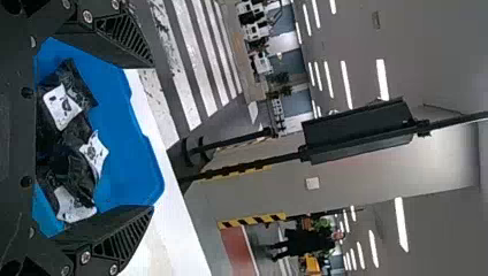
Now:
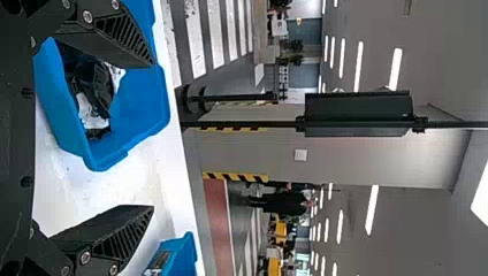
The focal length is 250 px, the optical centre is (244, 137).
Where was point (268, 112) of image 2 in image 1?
[270, 147]
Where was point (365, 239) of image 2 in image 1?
[404, 256]
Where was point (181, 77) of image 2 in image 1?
[177, 132]
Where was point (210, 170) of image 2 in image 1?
[224, 219]
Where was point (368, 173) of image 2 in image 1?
[386, 186]
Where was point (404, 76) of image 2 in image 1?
[394, 83]
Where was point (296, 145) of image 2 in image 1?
[305, 174]
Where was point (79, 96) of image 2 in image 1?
[58, 190]
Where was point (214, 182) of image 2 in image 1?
[231, 230]
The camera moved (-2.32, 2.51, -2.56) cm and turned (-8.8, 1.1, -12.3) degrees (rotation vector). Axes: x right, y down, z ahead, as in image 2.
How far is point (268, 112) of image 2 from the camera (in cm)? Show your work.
Same point in image 1: (270, 147)
Lens distortion: small
Without the rotation = (270, 147) rotated by (8.8, -1.1, 12.3) degrees = (267, 114)
Parallax in y = 114 - 112 = 2 px, too small to triangulate
Depth ≈ 303.0 cm
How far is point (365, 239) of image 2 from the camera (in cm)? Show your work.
Same point in image 1: (404, 256)
Lens distortion: small
Without the rotation = (404, 256) rotated by (8.8, -1.1, 12.3) degrees = (364, 239)
Parallax in x = 364 - 365 = -1 px, too small to triangulate
Depth ≈ 524.2 cm
